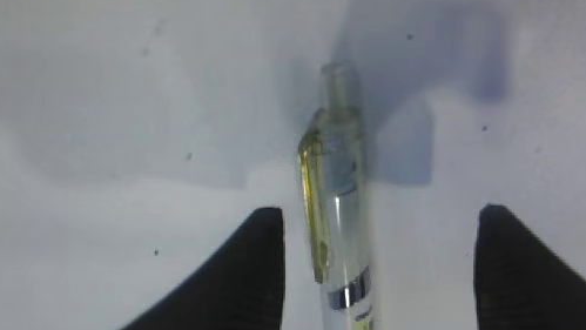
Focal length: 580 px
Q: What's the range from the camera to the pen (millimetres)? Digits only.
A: 139
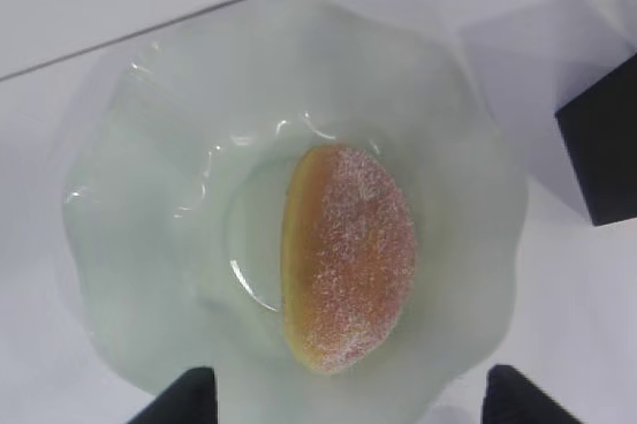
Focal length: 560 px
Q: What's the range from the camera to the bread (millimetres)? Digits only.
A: 258
